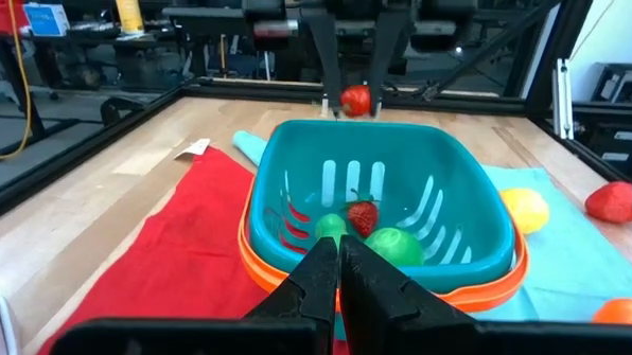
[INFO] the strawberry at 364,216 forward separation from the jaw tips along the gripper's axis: 207 millimeters
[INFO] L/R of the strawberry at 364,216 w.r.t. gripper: Right
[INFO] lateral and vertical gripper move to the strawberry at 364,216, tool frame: 44 millimeters right and 77 millimeters down
